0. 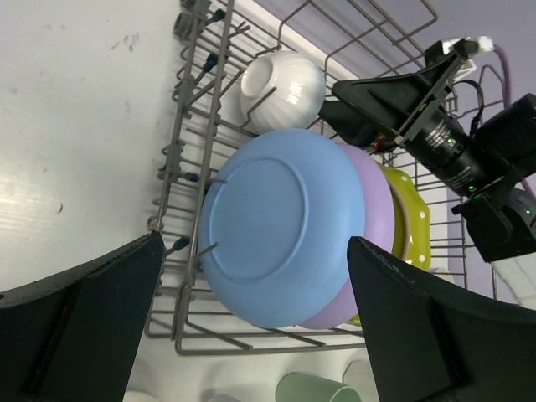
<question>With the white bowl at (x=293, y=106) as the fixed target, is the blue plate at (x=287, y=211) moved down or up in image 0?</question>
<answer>up</answer>
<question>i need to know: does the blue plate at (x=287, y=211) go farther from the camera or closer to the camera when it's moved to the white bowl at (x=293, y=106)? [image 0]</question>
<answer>farther</answer>
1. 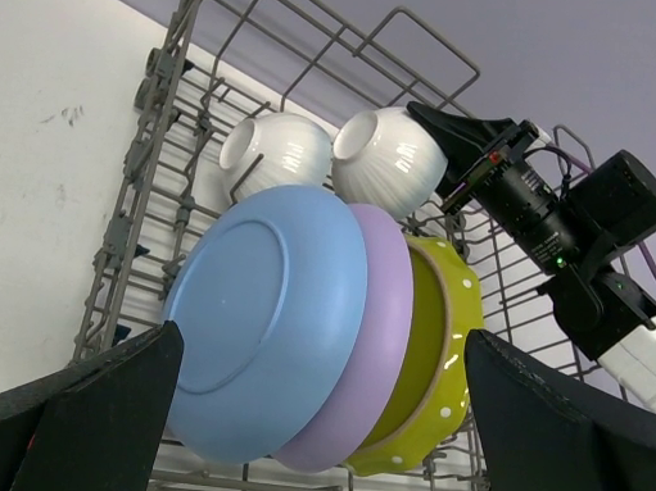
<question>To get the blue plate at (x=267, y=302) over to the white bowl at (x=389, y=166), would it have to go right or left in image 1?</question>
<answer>right</answer>
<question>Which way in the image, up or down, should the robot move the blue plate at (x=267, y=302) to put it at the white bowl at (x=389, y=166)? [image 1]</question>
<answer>up</answer>
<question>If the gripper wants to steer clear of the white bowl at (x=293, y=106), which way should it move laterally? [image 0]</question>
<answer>left</answer>
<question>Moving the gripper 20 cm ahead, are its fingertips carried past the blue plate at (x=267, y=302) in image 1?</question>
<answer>Yep</answer>
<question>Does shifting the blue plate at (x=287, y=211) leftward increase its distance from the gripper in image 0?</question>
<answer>Nope</answer>
